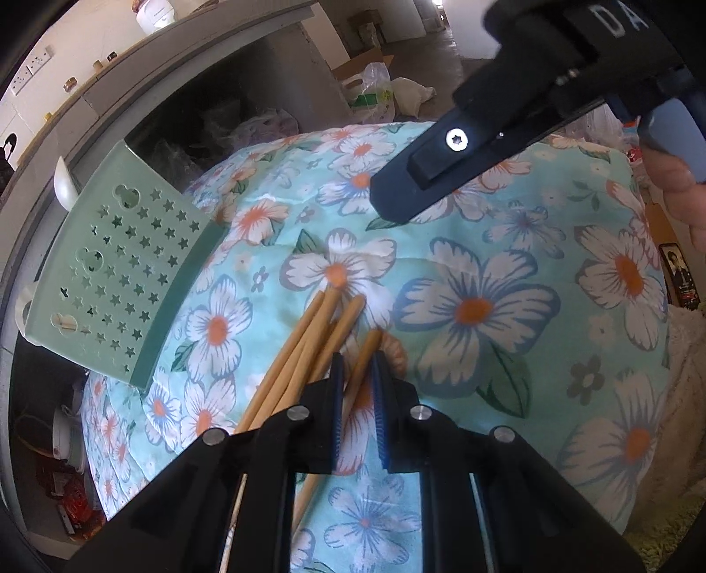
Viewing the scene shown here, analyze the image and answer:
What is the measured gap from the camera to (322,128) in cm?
58.0

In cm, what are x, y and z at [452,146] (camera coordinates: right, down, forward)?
(2.3, -3.5, 5.3)

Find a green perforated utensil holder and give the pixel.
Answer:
[115,269]

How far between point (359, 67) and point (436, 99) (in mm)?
743

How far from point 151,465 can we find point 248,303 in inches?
6.53

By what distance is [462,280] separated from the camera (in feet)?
0.39

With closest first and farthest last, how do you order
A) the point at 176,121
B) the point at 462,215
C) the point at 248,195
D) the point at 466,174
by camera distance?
the point at 466,174, the point at 462,215, the point at 248,195, the point at 176,121

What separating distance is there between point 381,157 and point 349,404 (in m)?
0.18

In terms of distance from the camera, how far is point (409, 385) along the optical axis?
94mm

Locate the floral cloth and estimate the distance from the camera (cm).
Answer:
(507, 273), 11.3 cm

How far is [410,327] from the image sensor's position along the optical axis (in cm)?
11.6

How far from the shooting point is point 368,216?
16.8 cm

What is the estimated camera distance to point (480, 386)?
0.09 metres

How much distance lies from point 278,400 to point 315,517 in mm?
60

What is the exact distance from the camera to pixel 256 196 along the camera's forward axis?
0.24 meters

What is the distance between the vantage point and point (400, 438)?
2.87 inches

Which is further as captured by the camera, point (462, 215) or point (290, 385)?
point (462, 215)

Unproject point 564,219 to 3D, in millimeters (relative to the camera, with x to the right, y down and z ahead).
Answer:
(117, -43, 113)

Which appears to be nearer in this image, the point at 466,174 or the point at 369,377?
the point at 466,174
